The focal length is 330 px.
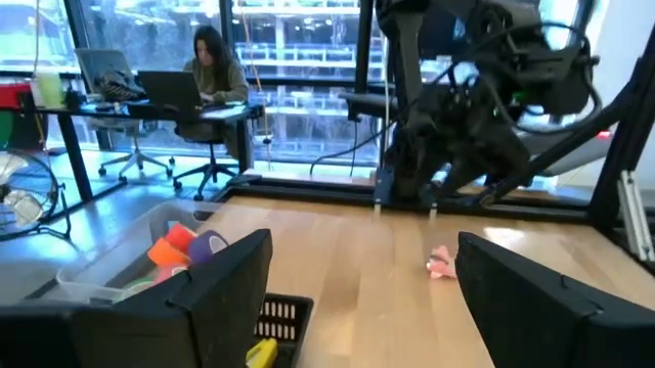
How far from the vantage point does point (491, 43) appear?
0.418 metres

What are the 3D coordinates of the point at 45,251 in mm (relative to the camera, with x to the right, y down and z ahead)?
(-1724, 393, 1982)

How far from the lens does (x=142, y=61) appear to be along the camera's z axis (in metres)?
3.283

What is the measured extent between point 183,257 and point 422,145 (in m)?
0.363

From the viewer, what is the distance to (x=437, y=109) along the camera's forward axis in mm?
431

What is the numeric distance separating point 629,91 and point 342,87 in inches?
113.21

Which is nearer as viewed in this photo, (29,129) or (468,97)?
(468,97)

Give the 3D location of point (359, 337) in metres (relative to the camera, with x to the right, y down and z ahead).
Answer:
(0.032, 0.166, 0.364)

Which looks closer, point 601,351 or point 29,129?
point 601,351

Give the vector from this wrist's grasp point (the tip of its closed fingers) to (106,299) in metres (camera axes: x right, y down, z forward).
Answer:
(-0.214, 0.083, 0.189)

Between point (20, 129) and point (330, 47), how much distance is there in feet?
9.397

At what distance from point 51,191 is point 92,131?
134.8cm

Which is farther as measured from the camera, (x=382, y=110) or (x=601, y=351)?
(x=382, y=110)

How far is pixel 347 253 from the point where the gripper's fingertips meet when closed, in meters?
0.420

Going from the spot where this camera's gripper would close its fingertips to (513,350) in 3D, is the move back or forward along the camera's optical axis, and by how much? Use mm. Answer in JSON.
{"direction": "back", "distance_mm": 33}

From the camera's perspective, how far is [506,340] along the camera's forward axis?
0.079m

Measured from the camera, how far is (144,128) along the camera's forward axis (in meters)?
3.145

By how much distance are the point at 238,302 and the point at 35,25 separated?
4.485 meters

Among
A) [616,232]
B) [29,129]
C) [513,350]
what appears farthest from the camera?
[29,129]

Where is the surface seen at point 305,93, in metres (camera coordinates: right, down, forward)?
(-0.251, -0.936, 3.309)

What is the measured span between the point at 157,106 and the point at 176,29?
1616 millimetres

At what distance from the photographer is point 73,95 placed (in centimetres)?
205.9

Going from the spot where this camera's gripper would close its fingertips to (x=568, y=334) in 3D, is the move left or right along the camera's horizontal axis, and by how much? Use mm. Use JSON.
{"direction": "right", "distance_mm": 34}

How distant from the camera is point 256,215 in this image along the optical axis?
0.633m

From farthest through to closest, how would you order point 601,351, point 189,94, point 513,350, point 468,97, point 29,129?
1. point 29,129
2. point 189,94
3. point 468,97
4. point 513,350
5. point 601,351

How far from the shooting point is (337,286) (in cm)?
44.5

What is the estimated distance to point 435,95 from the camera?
43.7 cm
